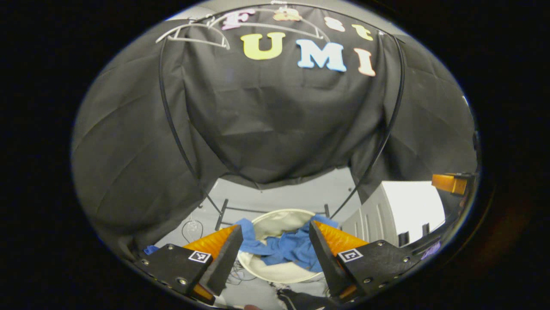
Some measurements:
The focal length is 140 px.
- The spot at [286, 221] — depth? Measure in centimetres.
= 69.1
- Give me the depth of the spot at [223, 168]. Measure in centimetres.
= 137.1
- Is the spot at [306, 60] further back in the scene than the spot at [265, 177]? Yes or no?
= No
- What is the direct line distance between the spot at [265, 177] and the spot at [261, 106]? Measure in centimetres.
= 73.6
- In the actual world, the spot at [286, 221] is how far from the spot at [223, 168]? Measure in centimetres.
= 95.6
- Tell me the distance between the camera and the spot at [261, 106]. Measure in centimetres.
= 99.3
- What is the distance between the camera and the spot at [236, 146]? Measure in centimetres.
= 117.4
